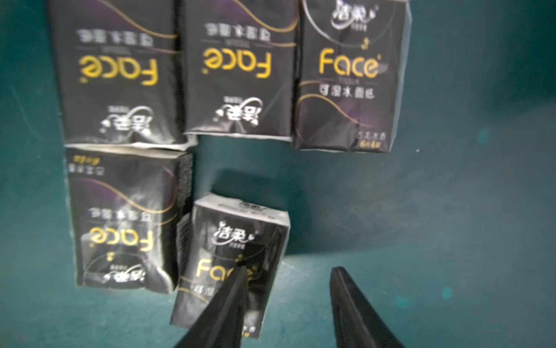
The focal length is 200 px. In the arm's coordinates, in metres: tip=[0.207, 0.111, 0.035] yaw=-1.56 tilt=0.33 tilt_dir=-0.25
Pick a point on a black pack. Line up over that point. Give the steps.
Black pack: at (229, 241)
Spot straight below the gripper: (279, 279)
Offset right in the picture ≈ -0.024 m
Offset up in the picture ≈ 0.020 m
Picture right, in the arm's axes = (cos(yaw), sin(yaw)) = (cos(-1.56), sin(-1.56)) = (0.011, -1.000)
Picture up, in the arm's axes = (-sin(yaw), cos(yaw)) = (1.000, 0.011)
Move = offset right × picture right + offset up × picture up = -0.024 × (0.011, -1.000) + 0.020 × (1.000, 0.011) = (0.020, 0.024) m
Target = tip + move = (0.207, 0.111) + (0.020, 0.024) = (0.227, 0.135) m
Length of the move = √(0.020² + 0.024²) = 0.031 m
Lined up already (within 0.02 m)? 0.031 ≥ 0.02, so no
